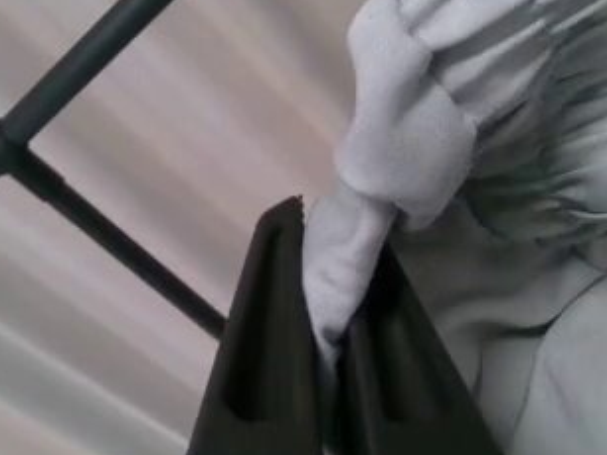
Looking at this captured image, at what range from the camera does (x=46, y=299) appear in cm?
104.1

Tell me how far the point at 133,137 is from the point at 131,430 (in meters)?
0.610

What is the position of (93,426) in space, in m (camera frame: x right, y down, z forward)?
(-0.404, 0.385, 1.198)

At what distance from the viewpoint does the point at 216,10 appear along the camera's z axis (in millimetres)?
839

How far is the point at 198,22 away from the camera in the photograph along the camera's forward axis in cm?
84.7

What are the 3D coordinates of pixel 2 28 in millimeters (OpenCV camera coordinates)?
(-395, -261, 813)

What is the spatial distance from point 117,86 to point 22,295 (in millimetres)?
397

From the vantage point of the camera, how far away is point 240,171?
992 millimetres

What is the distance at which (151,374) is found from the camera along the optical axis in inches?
45.99

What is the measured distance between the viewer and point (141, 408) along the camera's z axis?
1.196m

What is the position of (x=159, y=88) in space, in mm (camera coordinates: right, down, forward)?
(-204, -196, 893)

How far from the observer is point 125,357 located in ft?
3.725

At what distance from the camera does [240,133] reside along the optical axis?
0.958 metres

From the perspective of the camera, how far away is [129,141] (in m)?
0.932
